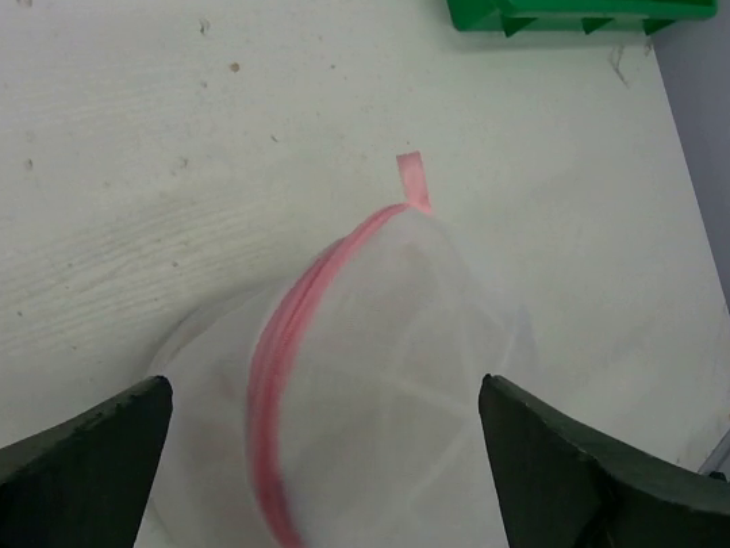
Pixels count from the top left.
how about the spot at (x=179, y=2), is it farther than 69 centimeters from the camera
No.
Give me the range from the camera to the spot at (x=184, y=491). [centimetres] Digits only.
26.2
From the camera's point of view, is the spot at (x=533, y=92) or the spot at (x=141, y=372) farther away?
spot at (x=533, y=92)
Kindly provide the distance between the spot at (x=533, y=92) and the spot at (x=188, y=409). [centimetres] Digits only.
39.9
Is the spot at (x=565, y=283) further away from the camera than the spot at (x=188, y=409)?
Yes.
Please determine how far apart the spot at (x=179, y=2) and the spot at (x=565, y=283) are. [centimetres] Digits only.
37.0
